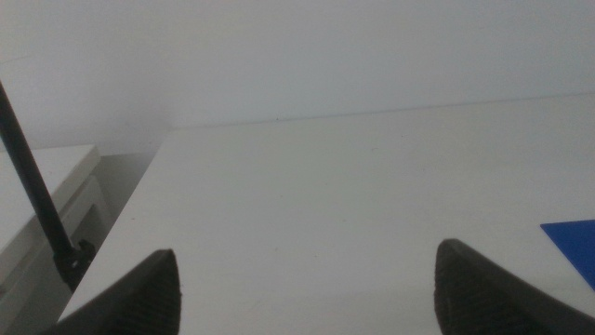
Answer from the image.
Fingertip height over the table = 0.159 m
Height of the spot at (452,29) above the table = 0.110 m
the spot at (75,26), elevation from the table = 0.162 m
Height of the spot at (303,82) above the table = 0.058 m
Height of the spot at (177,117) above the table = 0.023 m
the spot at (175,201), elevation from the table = 0.000 m
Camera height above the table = 0.242 m
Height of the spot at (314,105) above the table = 0.022 m
